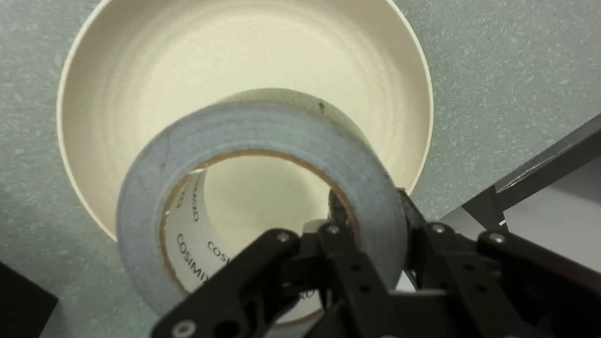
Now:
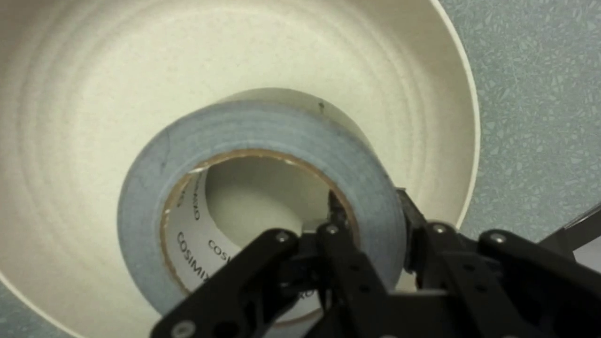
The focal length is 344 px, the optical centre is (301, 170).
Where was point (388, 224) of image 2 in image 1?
moved
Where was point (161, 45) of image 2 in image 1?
[211, 41]
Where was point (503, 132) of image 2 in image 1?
[452, 113]
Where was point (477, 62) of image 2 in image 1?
[434, 62]
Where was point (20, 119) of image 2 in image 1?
[103, 92]
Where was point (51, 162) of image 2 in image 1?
[121, 126]
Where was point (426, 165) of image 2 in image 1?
[396, 135]
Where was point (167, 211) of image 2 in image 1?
moved
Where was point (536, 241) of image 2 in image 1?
[472, 196]
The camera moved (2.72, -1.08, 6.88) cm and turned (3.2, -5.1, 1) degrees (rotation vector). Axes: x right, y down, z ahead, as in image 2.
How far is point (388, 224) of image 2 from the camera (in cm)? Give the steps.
Same point in image 1: it moved, so can't triangulate
Estimated depth ≈ 13.6 cm
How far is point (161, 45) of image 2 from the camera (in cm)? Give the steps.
Same point in image 1: (211, 41)
Lens distortion: small
With the camera's turn undone = (211, 41) rotated by (-3.2, 5.1, -1) degrees = (242, 66)
Parallax in x = 242 - 161 = 81 px
Pixels from centre = 242 - 301 = -59 px
Depth = (focal length * move right - pixels from centre * move ahead) / parallax = (344 * 2.72 - (-59) * 6.88) / 81 = (935.68 - (-405.92)) / 81 = 1341.6 / 81 = 16.6 cm
